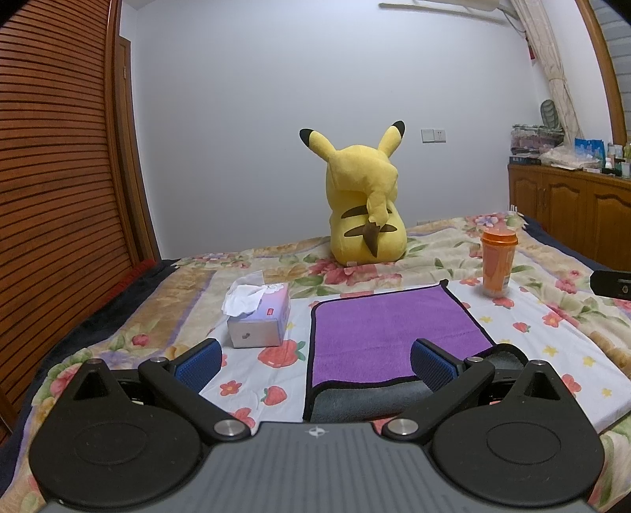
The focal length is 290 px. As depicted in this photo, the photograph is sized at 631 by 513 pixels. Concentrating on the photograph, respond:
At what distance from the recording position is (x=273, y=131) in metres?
1.67

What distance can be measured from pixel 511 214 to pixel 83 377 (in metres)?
1.37

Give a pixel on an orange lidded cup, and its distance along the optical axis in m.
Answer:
[498, 263], 0.508 m

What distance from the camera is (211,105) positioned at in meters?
1.58

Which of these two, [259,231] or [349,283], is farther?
[259,231]

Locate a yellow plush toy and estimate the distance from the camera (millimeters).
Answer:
(365,209), 824 millimeters

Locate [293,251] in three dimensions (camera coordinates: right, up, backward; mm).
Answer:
(-91, 77, -1070)

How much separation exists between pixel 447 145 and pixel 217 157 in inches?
59.53

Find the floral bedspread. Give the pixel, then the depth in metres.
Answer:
(566, 297), 0.483 metres

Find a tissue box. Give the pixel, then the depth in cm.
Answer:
(258,316), 48.4 cm

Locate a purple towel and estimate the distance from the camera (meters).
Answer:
[391,332], 0.486 meters

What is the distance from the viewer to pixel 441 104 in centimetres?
158.1

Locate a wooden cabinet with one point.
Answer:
(572,213)

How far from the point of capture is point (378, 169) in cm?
76.3

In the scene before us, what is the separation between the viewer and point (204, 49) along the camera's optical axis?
1427 mm

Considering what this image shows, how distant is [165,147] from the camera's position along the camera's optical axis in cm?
166.7

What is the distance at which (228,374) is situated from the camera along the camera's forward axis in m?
0.43

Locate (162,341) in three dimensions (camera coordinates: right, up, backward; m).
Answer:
(-0.331, -0.145, -0.549)

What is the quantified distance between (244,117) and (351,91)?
0.69 m

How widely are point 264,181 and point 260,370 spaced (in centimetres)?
154.7

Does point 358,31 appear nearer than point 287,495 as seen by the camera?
No

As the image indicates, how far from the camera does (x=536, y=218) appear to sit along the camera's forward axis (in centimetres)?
149.8

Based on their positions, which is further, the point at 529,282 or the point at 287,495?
the point at 529,282
